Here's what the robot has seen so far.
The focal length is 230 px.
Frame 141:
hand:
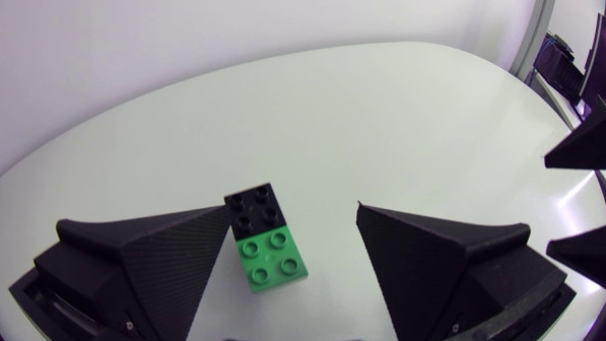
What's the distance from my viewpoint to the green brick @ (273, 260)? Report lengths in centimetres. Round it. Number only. 12
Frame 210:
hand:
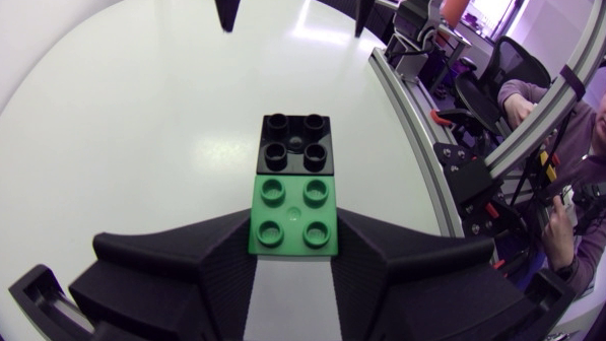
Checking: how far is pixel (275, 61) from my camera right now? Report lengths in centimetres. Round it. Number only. 37
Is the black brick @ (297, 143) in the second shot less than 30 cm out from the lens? yes
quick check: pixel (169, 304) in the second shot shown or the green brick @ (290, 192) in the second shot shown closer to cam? pixel (169, 304) in the second shot shown
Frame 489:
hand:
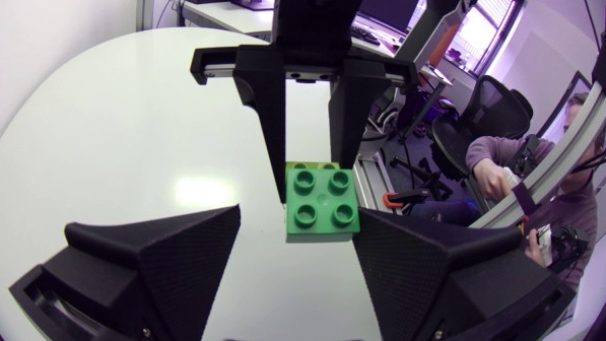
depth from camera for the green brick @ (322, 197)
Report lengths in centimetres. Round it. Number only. 10
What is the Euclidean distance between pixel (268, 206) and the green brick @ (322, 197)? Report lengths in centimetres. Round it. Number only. 27
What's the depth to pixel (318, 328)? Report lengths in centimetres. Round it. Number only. 26
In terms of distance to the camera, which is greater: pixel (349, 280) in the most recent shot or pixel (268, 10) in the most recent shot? pixel (268, 10) in the most recent shot
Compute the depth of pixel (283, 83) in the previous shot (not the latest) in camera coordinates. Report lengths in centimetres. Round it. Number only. 35
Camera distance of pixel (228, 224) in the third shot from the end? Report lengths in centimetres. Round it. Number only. 11
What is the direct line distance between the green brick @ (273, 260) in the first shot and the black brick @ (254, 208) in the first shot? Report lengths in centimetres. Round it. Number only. 3
